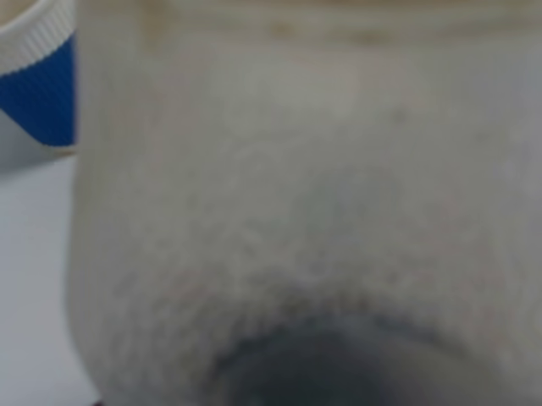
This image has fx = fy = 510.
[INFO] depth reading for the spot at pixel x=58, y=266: 25.2 cm
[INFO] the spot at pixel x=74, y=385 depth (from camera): 21.4 cm
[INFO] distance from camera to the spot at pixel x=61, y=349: 22.5 cm
